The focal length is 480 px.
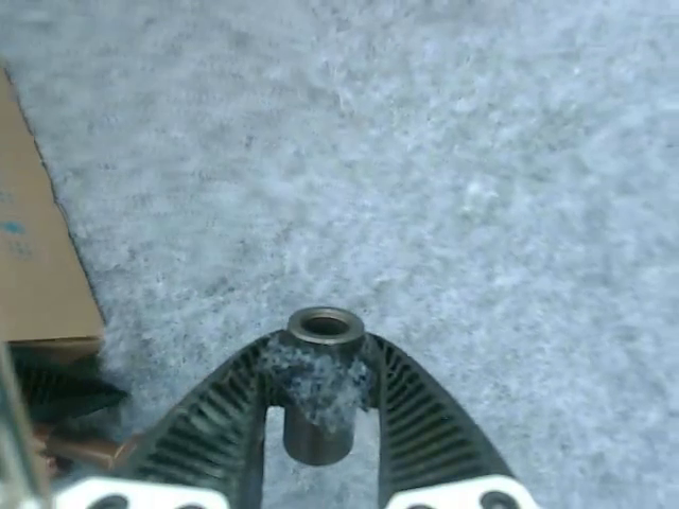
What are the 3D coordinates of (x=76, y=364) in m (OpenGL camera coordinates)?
(-0.104, -0.042, -0.183)

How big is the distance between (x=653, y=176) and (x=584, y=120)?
0.025m

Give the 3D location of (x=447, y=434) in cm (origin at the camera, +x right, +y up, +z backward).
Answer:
(1.8, -3.3, -8.9)

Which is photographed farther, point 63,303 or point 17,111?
point 17,111

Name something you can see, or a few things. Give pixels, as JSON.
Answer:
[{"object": "upright sleeve", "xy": [321, 330]}]

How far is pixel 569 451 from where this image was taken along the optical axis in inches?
5.38

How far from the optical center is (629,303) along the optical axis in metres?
0.136

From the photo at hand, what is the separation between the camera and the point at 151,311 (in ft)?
0.606

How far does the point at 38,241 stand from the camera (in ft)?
0.599

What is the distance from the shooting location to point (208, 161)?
184 mm

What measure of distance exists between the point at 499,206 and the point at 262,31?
0.112 m

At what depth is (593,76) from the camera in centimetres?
14.6

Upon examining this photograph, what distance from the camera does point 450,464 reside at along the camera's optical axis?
0.268 ft

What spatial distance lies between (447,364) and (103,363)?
0.438ft

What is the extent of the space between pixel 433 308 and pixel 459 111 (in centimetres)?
6.5

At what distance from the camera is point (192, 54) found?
0.192 meters

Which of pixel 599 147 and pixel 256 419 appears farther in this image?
pixel 599 147

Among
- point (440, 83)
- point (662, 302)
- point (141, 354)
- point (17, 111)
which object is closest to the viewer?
point (662, 302)
